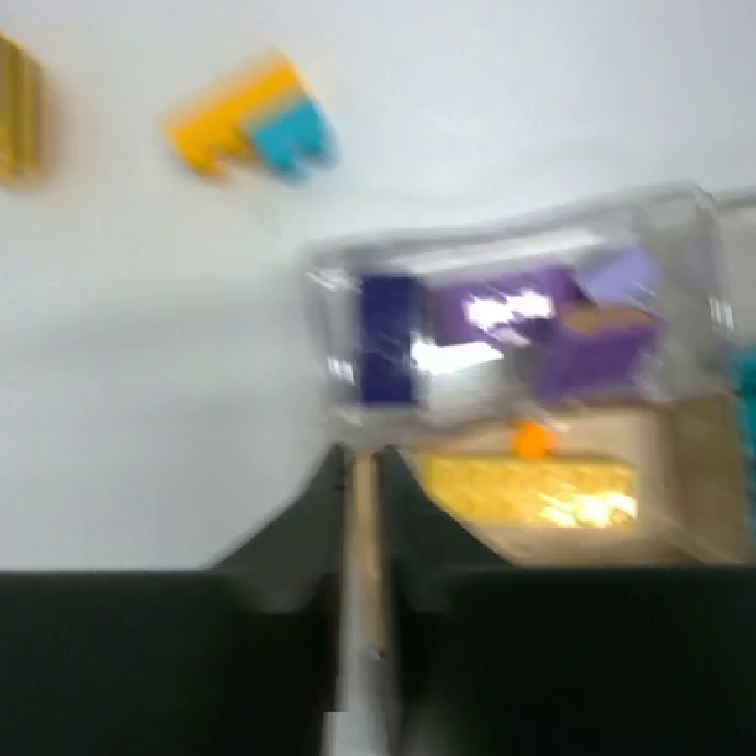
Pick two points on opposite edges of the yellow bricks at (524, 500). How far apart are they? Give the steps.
Physical size ≈ 3.4 cm
Endpoints: (524, 531), (526, 459)
Apparent size = √((526 - 524)² + (531 - 459)²) = 72 px
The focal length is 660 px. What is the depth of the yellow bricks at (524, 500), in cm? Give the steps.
Distance from the camera = focal length × physical size / apparent size = 660 × 3.4 / 72 = 31.2 cm
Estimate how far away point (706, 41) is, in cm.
31.3
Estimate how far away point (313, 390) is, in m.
0.321
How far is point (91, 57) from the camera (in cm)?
31.5
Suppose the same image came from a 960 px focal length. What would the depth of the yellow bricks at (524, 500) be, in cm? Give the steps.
Distance from the camera = focal length × physical size / apparent size = 960 × 3.4 / 72 = 45.3 cm
